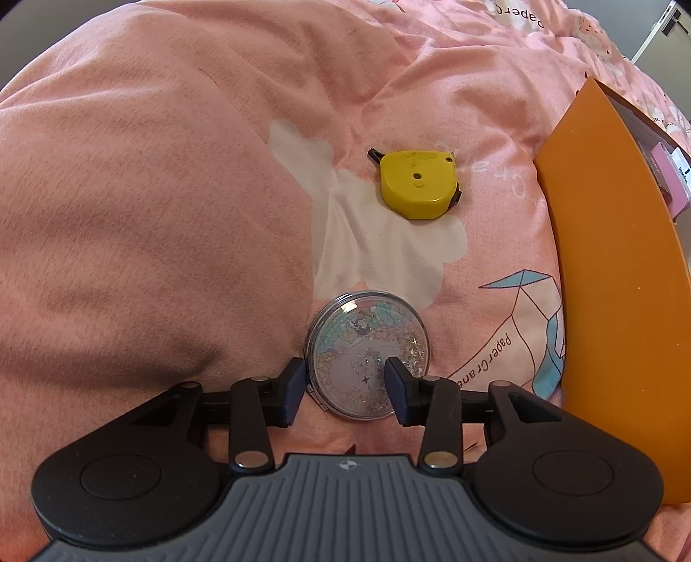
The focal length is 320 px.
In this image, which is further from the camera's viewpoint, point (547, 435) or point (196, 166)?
point (196, 166)

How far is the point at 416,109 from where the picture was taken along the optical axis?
0.720ft

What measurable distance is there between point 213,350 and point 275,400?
0.084ft

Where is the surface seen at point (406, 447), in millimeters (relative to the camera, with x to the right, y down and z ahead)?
(32, 87, 159)

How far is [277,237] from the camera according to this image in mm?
129

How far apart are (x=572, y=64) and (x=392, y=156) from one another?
0.450m

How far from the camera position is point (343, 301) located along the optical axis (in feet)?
0.490

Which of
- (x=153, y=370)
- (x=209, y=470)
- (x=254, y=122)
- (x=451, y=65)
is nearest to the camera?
(x=209, y=470)

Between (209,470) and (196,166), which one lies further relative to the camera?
(196,166)

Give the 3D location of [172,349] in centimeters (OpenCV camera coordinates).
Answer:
(-5.0, 1.8, 8.2)

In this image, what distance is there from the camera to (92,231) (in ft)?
0.210

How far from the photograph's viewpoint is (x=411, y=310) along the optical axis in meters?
0.158

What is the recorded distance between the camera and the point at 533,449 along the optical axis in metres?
0.057

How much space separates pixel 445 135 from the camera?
0.215m

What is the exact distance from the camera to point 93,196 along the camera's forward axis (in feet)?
0.211

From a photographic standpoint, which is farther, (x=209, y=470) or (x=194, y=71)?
(x=194, y=71)

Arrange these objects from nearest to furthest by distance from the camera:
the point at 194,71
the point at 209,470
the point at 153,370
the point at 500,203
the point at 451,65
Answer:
the point at 209,470 → the point at 153,370 → the point at 194,71 → the point at 500,203 → the point at 451,65

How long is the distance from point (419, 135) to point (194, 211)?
184 millimetres

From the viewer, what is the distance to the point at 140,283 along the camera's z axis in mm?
74

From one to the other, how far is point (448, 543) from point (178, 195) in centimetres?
10.8

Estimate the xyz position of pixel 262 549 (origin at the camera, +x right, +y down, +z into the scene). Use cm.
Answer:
(-1.3, 4.1, 3.7)

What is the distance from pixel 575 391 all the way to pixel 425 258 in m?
0.133

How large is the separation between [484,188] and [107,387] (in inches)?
9.20
